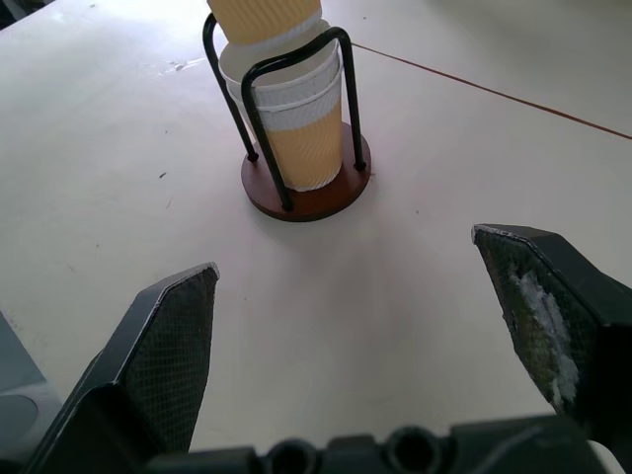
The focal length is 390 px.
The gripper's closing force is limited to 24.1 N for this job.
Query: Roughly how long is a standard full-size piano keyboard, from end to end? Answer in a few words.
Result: About 1.2 metres
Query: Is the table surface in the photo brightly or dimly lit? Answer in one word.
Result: Brightly
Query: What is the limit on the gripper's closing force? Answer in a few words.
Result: 24.1 N
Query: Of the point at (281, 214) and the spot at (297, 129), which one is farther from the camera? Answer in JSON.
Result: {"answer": "point at (281, 214)"}
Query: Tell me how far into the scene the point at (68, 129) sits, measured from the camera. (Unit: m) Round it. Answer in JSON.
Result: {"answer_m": 0.37}
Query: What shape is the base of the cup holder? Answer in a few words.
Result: A round, flat disc
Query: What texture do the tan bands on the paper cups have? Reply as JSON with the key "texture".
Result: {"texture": "ridged"}
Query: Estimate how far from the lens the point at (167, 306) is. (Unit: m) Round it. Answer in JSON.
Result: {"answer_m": 0.07}
